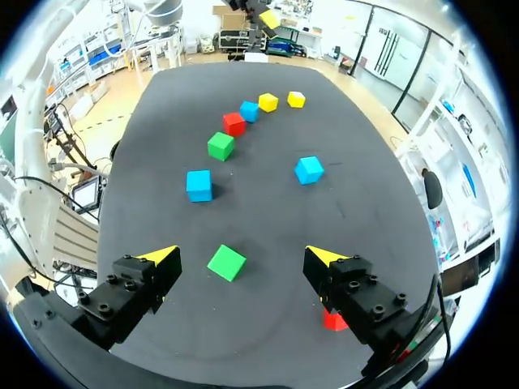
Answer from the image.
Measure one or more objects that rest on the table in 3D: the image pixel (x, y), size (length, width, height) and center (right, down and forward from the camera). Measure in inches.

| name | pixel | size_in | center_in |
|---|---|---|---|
| blue cube | [199, 183] | [1.2, 1.2, 1.2] | [-3.0, -0.4, 8.5] |
| blue cube | [308, 170] | [1.3, 1.3, 1.1] | [2.9, -1.4, 10.0] |
| green cube | [220, 147] | [1.3, 1.3, 1.1] | [-2.3, -2.9, 10.1] |

